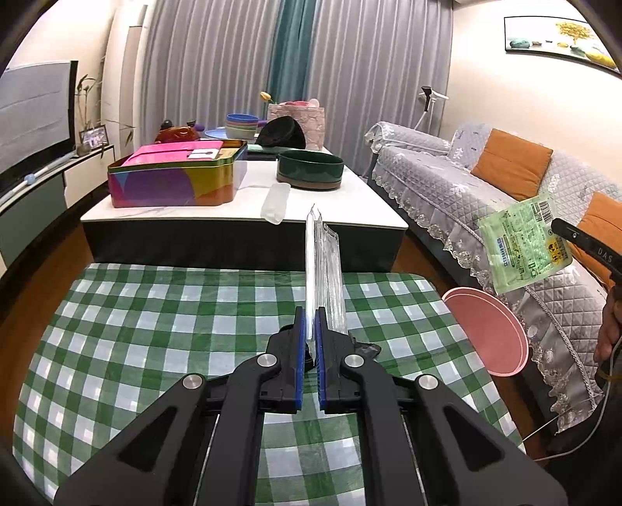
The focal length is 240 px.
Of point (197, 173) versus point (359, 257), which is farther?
point (359, 257)

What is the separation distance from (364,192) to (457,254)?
581 millimetres

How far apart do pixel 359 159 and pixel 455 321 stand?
2090mm

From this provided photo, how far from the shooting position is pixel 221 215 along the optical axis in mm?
329

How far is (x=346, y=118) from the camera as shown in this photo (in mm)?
1907

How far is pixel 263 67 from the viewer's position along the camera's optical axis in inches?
60.56

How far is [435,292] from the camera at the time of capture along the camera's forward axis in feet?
1.311

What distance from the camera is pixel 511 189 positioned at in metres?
0.969

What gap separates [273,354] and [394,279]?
37.2 cm

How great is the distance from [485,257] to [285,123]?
822mm

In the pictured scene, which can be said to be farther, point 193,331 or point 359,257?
point 359,257

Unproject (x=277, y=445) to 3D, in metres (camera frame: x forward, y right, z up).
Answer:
(0.175, -0.032, -0.185)

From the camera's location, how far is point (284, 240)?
361 millimetres

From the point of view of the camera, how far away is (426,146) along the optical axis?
1.598 metres

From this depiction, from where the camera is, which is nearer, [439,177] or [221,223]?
[221,223]

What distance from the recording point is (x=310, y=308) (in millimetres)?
128

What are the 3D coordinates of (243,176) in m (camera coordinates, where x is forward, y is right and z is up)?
(0.488, -0.147, 0.167)

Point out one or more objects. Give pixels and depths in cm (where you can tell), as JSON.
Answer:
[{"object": "colourful tin", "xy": [175, 175], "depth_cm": 31.1}, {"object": "clear bottle", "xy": [275, 202]}, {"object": "clear plastic wrapper", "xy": [326, 268]}, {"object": "green checked cloth", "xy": [155, 330], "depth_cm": 25.8}, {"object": "dark green bowl", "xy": [311, 169], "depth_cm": 43.8}, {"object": "low white table", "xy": [349, 206], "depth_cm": 41.8}]
